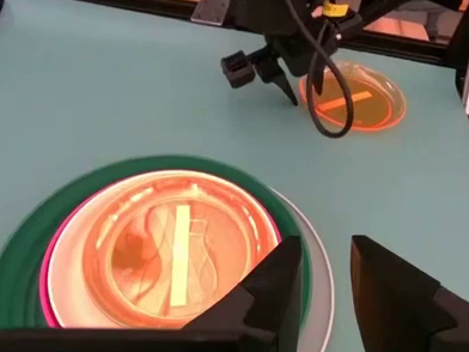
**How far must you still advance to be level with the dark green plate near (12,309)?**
13.4 centimeters.

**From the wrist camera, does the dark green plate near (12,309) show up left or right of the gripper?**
Left.

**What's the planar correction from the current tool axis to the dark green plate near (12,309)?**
21.2 centimeters left and 12.6 centimeters down.

